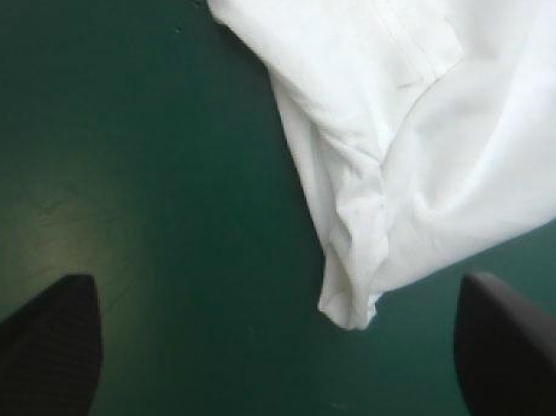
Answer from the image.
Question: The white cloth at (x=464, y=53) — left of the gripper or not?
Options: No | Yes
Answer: No

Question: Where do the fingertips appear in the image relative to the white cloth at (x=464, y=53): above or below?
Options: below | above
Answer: below

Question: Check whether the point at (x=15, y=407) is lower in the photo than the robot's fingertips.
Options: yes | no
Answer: yes

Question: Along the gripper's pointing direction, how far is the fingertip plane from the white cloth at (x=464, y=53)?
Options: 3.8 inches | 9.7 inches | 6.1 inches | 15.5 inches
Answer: 6.1 inches

